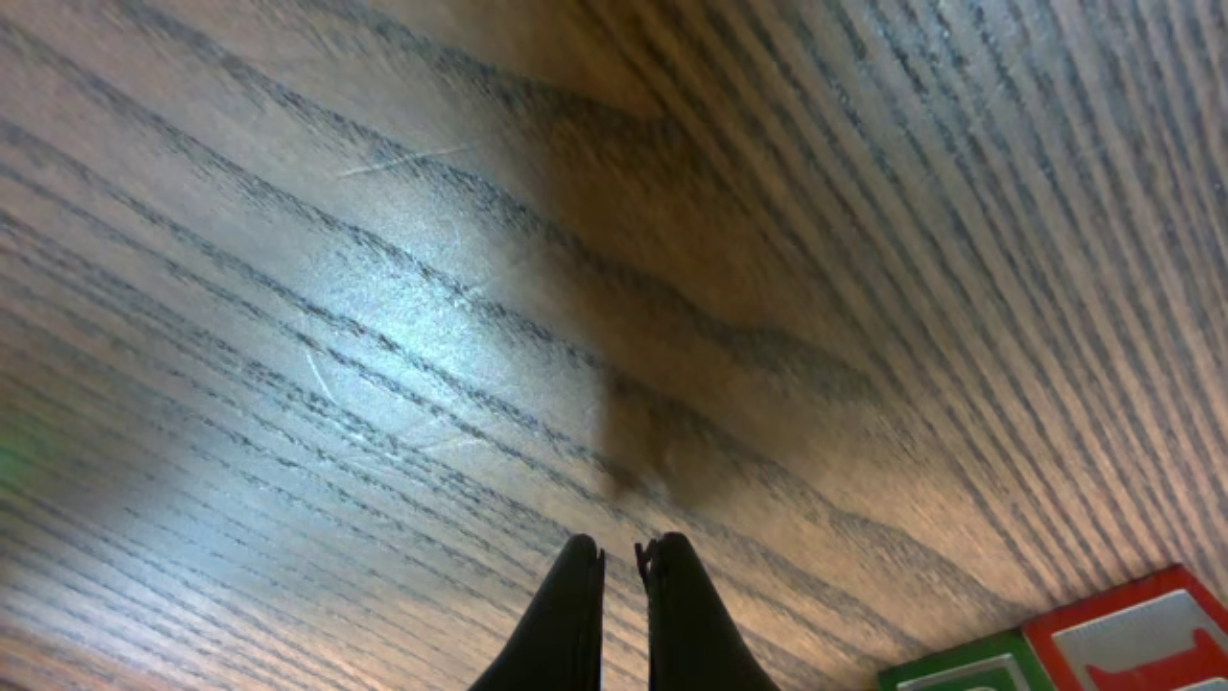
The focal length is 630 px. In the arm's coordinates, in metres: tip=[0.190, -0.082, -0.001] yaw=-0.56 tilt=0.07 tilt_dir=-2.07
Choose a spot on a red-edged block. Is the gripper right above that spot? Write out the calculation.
Red-edged block: at (1136, 640)
Spot straight below the gripper: (610, 511)
Gap right in the picture: about 0.089 m
Gap up in the picture: about -0.018 m
Picture right, in the arm's axes = (cos(yaw), sin(yaw)) = (cos(-0.56), sin(-0.56)) = (0.847, -0.531)
Picture up, in the arm's axes = (-sin(yaw), cos(yaw)) = (0.531, 0.847)
Move = gap right * picture right + gap up * picture up = 0.089 * (0.847, -0.531) + (-0.018) * (0.531, 0.847) = (0.066, -0.063) m
New position = tip + move = (0.190, -0.082) + (0.066, -0.063) = (0.256, -0.145) m
Distance to move = sqrt(0.066^2 + (-0.063)^2) = 0.091 m
Lined up (within 0.02 m)? 0.091 >= 0.02, so no
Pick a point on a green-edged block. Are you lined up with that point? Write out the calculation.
Green-edged block: at (991, 663)
Spot straight below the gripper: (610, 511)
Gap right in the picture: about 0.072 m
Gap up in the picture: about -0.033 m
Picture right, in the arm's axes = (cos(yaw), sin(yaw)) = (cos(-0.56), sin(-0.56)) = (0.847, -0.531)
Picture up, in the arm's axes = (-sin(yaw), cos(yaw)) = (0.531, 0.847)
Move = gap right * picture right + gap up * picture up = 0.072 * (0.847, -0.531) + (-0.033) * (0.531, 0.847) = (0.043, -0.066) m
New position = tip + move = (0.190, -0.082) + (0.043, -0.066) = (0.233, -0.148) m
Distance to move = sqrt(0.043^2 + (-0.066)^2) = 0.079 m
Lined up (within 0.02 m)? 0.079 >= 0.02, so no
